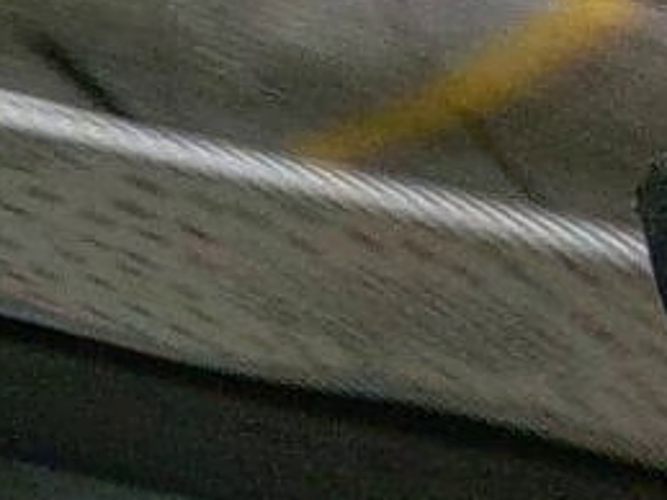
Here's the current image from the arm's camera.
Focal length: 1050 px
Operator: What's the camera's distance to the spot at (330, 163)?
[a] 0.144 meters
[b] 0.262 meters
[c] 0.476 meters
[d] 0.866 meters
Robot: [b] 0.262 meters
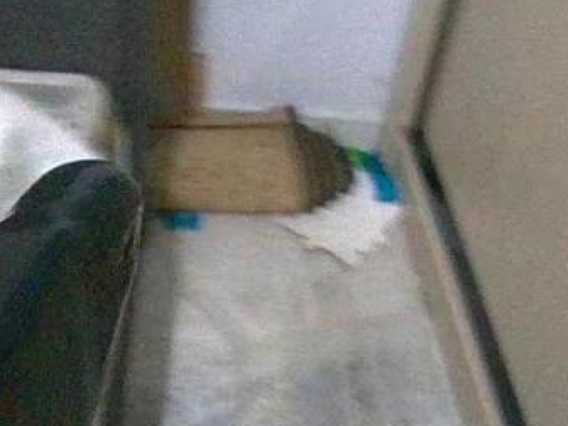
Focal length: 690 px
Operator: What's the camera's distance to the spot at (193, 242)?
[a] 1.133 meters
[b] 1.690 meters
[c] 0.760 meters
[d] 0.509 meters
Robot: [a] 1.133 meters
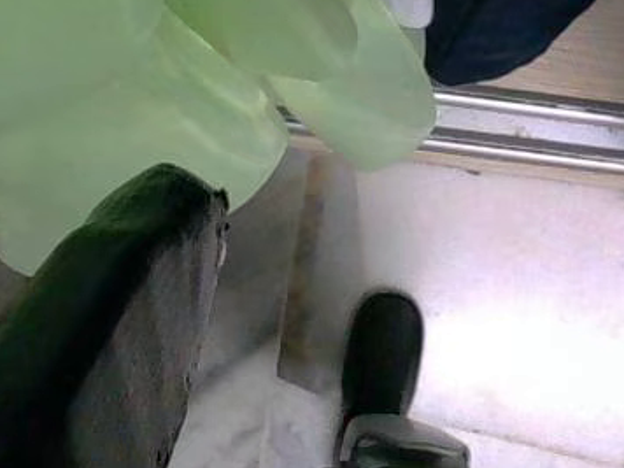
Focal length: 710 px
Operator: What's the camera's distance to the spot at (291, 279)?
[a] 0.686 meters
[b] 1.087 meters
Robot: [a] 0.686 meters
